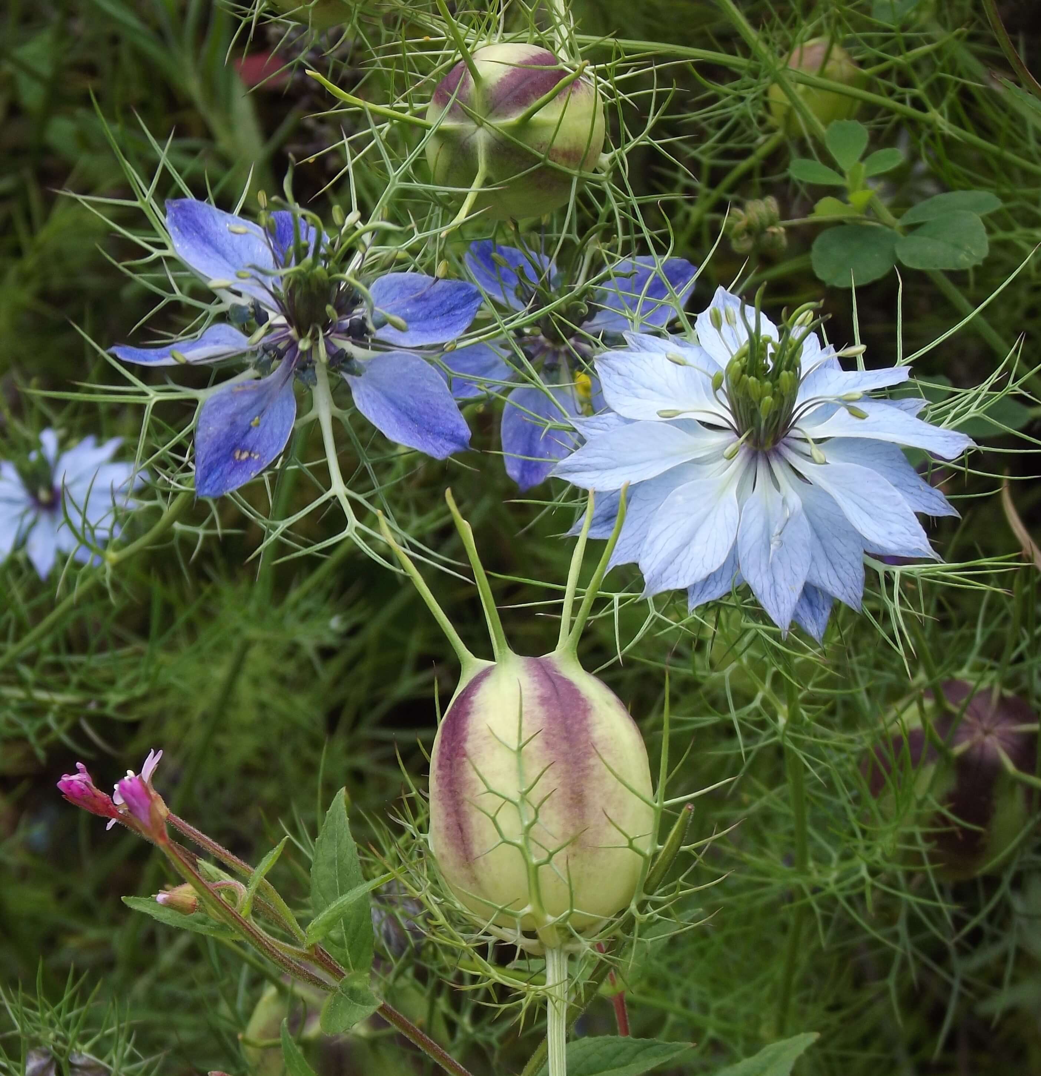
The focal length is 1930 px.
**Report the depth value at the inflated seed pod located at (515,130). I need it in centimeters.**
21.7 centimeters

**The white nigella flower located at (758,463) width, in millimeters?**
43 millimeters

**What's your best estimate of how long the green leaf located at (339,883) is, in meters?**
0.018 meters

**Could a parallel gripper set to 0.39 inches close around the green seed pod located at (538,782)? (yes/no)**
no

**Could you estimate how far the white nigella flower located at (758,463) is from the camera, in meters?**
0.218 meters

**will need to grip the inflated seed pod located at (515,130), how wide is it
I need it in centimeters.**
2.0 centimeters

